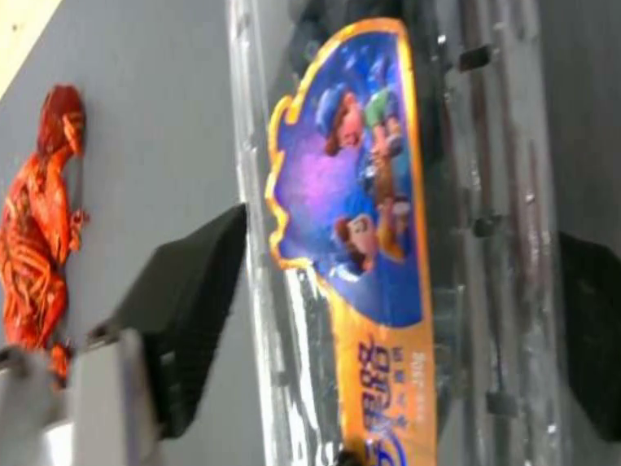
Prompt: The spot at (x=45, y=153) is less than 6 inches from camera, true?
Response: No.

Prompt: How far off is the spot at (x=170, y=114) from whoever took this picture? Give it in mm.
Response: Close to 255 millimeters.

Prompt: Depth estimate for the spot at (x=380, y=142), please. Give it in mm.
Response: Its depth is about 111 millimeters.

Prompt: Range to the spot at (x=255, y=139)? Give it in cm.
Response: 20.2 centimeters, roughly.

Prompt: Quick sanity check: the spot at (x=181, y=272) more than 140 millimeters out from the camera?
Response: No.

